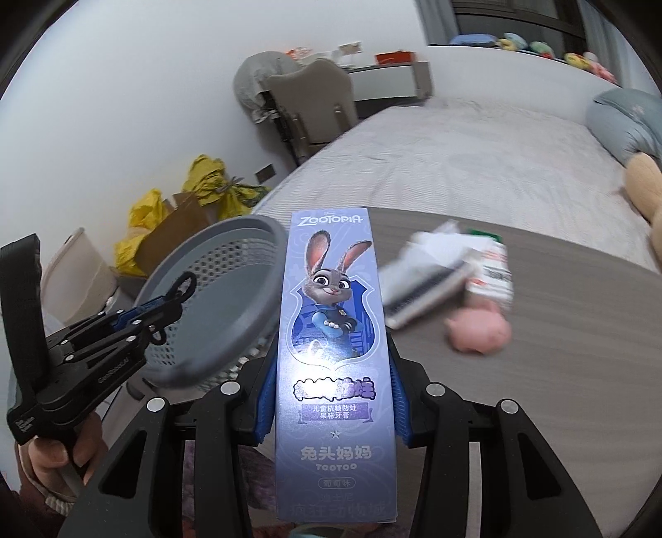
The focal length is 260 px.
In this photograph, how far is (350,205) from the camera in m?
0.528

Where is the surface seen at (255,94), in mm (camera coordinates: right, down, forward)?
(-422, -1038, 1080)

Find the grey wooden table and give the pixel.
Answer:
[559, 373]

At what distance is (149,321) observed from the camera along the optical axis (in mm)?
151

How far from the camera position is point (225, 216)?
1321 mm

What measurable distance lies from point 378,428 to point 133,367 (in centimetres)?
13.6

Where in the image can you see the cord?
(184,286)

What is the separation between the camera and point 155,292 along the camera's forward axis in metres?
0.334

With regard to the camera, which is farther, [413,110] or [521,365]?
[413,110]

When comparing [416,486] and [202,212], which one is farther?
[202,212]

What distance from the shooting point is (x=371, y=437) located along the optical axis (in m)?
0.076

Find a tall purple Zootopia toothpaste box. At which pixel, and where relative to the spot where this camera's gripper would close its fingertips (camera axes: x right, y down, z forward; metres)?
[335, 331], offset (0.000, -0.017, -0.030)

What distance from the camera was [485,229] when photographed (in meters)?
0.252

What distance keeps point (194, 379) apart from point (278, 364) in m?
0.157

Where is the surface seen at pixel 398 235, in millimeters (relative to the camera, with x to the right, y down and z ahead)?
(77, -54, 284)

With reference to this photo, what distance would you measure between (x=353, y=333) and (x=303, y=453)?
0.050m

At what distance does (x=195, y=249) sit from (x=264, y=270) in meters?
0.125

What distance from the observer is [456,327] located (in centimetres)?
16.8

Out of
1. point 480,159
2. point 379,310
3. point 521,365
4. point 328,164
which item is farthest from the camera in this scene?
point 328,164

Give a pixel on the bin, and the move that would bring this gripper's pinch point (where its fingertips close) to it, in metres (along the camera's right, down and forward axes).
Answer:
(232,244), offset (-0.163, -0.098, 0.261)

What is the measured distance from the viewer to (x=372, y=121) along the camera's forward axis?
0.977 meters
